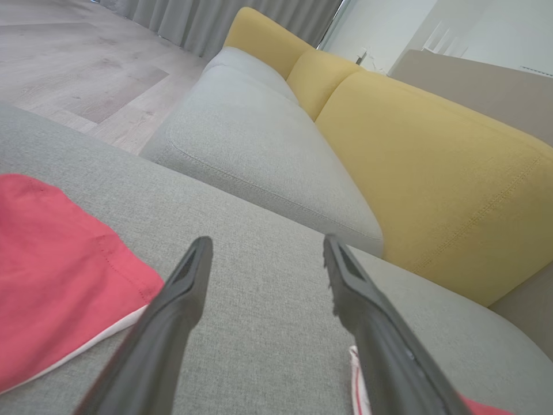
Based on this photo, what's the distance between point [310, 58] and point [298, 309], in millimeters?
Approximately 2256 mm.
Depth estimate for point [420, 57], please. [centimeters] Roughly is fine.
151 cm.
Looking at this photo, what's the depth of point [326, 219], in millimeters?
582 mm or so.
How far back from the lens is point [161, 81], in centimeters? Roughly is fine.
Roughly 183 cm from the viewpoint.
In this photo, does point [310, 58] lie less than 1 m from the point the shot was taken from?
No.
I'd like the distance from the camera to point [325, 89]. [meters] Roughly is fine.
It's 1.58 m away.
